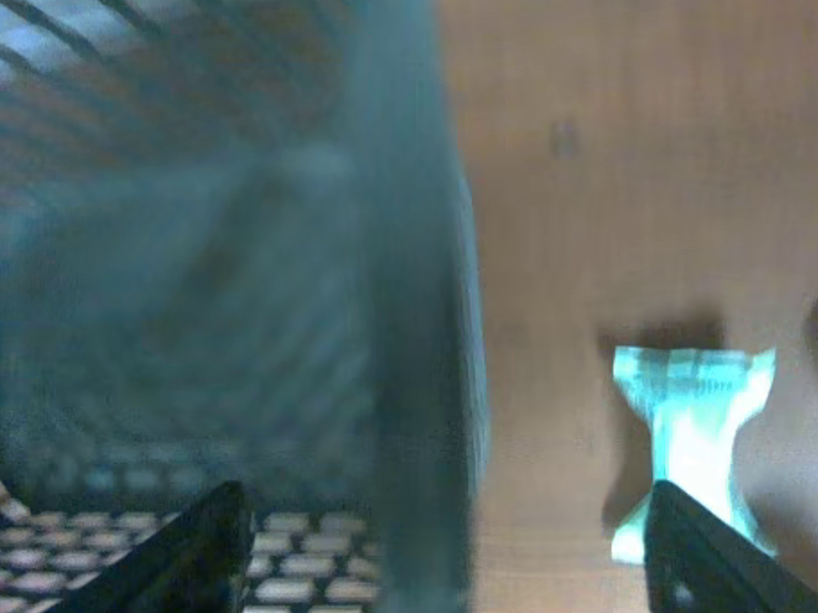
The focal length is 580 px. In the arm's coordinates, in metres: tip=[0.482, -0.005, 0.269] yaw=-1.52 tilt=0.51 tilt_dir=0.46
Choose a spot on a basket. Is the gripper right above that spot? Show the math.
Basket: at (183, 323)
Going straight down, the gripper lands at: (552, 369)
Gap right in the picture: about -0.233 m
Gap up in the picture: about 0.029 m
Picture right, in the arm's axes = (cos(yaw), sin(yaw)) = (cos(-1.52), sin(-1.52)) = (0.051, -0.999)
Picture up, in the arm's axes = (-sin(yaw), cos(yaw)) = (0.999, 0.051)
Move = gap right * picture right + gap up * picture up = -0.233 * (0.051, -0.999) + 0.029 * (0.999, 0.051) = (0.017, 0.234) m
Target = tip + move = (0.482, -0.005) + (0.017, 0.234) = (0.499, 0.229) m
Length of the move = sqrt(0.017^2 + 0.234^2) = 0.235 m
Lined up (within 0.02 m)? 0.235 >= 0.02, so no
